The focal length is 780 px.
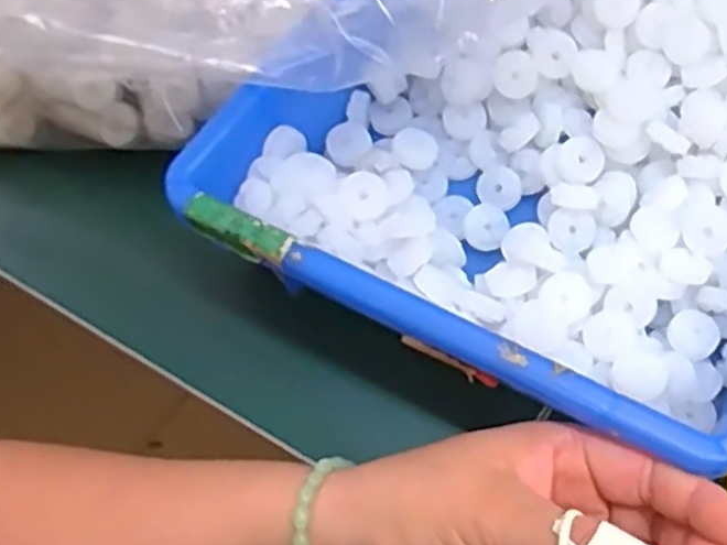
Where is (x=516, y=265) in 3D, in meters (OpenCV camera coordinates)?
(0.064, -0.003, 0.319)

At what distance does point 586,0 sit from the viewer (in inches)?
14.47

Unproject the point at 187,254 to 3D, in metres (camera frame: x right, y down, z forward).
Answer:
(-0.078, -0.007, 0.396)

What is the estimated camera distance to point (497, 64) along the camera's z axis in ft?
1.211

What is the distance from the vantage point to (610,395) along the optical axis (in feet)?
0.830

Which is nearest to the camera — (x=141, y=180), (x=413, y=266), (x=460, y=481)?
(x=460, y=481)

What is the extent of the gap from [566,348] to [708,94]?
5.56 inches

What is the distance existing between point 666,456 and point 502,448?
0.056 metres

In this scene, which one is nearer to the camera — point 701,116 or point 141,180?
point 701,116

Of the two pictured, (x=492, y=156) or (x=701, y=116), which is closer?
(x=701, y=116)

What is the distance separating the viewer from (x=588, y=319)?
0.302 m

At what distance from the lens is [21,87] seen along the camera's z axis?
400mm

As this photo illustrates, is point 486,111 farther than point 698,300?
Yes

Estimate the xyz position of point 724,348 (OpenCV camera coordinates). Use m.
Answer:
(0.147, 0.030, 0.297)

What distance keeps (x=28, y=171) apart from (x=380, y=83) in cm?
17.9

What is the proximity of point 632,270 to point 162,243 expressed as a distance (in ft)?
0.720

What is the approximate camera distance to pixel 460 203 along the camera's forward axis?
368mm

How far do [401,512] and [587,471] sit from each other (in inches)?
2.57

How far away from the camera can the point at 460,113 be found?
0.381 m

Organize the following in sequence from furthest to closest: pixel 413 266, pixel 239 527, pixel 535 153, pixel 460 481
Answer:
1. pixel 535 153
2. pixel 413 266
3. pixel 239 527
4. pixel 460 481

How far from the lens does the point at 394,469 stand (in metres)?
0.269

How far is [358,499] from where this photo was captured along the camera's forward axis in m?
0.265

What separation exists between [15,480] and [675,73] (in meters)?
0.329
